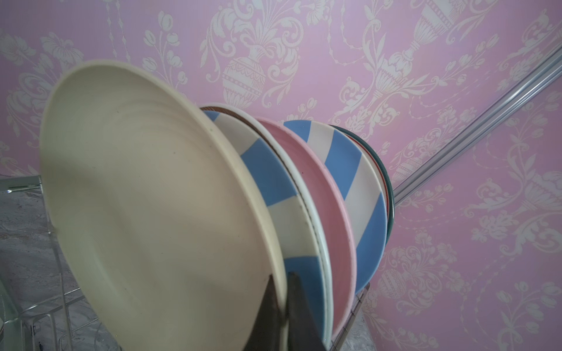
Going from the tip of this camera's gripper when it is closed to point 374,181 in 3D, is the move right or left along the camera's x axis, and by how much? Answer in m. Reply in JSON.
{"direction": "right", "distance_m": 0.086}

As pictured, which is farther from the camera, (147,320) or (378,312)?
(378,312)

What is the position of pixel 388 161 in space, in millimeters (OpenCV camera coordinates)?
(324, -31, 596)

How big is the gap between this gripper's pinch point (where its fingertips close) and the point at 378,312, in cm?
76.8

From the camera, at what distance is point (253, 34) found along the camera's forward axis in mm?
346

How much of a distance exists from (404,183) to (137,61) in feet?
2.527

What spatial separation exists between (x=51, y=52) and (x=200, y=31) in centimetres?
24.1

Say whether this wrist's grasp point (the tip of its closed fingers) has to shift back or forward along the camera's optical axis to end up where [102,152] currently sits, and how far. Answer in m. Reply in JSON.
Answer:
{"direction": "forward", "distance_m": 0.030}

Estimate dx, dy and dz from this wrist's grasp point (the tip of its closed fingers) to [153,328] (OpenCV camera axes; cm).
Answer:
(-9.9, 6.2, 5.6)

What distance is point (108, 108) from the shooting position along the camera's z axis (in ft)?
0.358

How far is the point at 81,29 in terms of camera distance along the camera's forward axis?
0.307m

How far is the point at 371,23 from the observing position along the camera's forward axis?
1.188ft

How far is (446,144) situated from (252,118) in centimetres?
70.2

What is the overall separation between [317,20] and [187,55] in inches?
9.40

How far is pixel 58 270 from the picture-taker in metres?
0.357

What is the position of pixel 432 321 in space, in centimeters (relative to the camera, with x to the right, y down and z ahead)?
(41.4, 38.1, 53.8)

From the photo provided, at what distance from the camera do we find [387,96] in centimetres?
46.1

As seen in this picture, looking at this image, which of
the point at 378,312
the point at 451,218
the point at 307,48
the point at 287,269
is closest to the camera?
the point at 287,269

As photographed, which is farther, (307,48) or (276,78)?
(276,78)

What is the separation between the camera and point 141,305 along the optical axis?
0.510ft

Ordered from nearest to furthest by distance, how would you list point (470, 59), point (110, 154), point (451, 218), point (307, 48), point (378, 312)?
1. point (110, 154)
2. point (307, 48)
3. point (470, 59)
4. point (451, 218)
5. point (378, 312)

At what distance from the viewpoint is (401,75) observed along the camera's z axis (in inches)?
16.99

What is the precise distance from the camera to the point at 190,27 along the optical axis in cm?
32.6

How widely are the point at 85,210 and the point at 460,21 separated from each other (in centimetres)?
62.3

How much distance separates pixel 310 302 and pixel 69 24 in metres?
0.481

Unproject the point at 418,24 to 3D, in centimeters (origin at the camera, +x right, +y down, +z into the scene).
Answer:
(26.1, -26.2, 37.5)

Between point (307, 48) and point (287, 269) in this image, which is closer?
point (287, 269)
